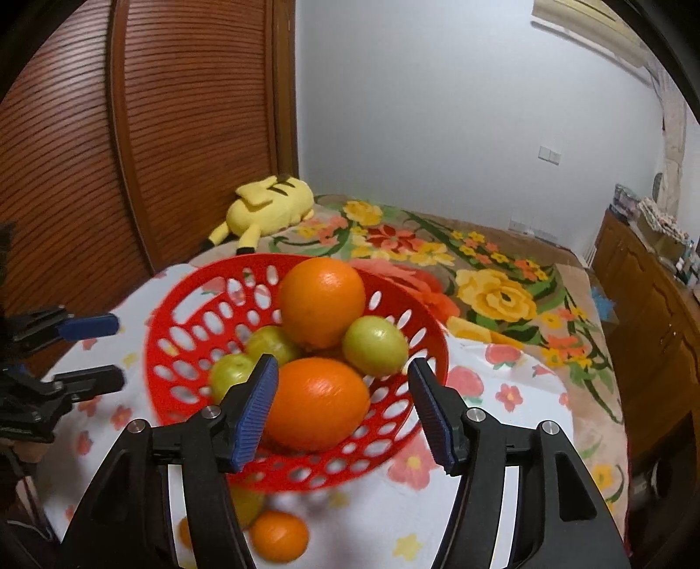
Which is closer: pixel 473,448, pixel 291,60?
Pixel 473,448 is closest.
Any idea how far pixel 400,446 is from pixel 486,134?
My estimate is 191.9 centimetres.
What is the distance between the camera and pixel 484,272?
About 90.5 centimetres.
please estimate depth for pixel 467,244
The depth is 104.7 centimetres.
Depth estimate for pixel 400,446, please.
It's roughly 12.4 centimetres from the lens.
